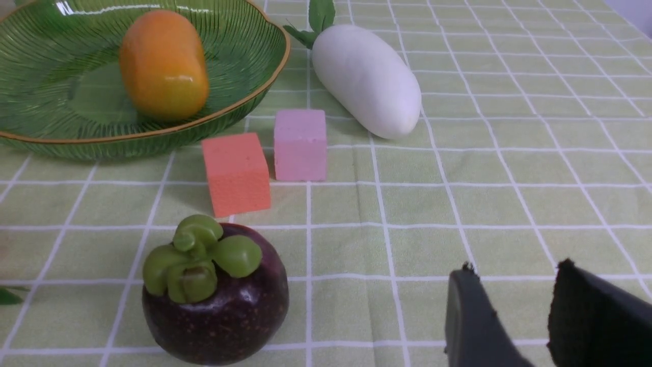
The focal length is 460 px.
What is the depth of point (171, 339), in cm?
19.2
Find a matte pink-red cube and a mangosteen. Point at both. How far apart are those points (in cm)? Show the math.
Matte pink-red cube: at (299, 125), depth ≈ 29.9 cm
Mangosteen: at (216, 293), depth ≈ 18.9 cm
Gap across the image ≈ 8.8 cm
Depth gap = 29.9 - 18.9 = 11.0 cm
Straight-line distance = √(gap across the image² + depth gap²) = √(8.8² + 11.0²) = 14.1 cm
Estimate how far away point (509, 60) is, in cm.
45.0
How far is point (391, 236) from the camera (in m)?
0.282
